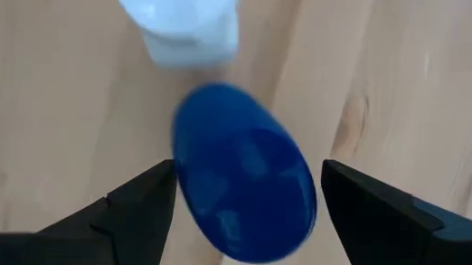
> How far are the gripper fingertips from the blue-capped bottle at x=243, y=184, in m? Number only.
0.026
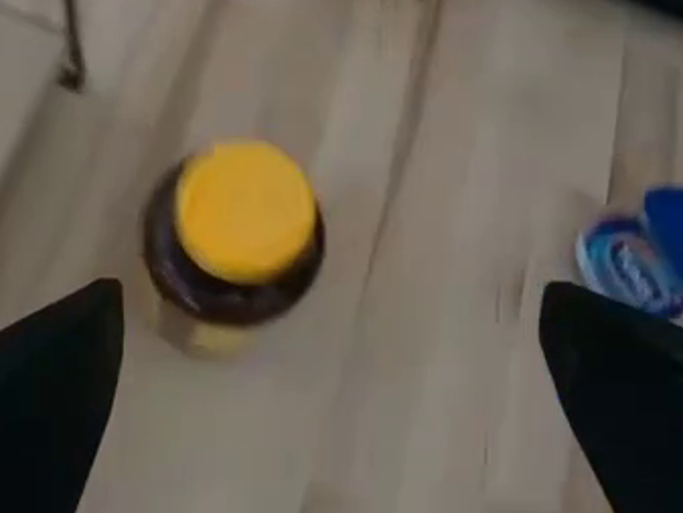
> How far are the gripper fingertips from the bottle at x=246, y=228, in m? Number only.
0.112
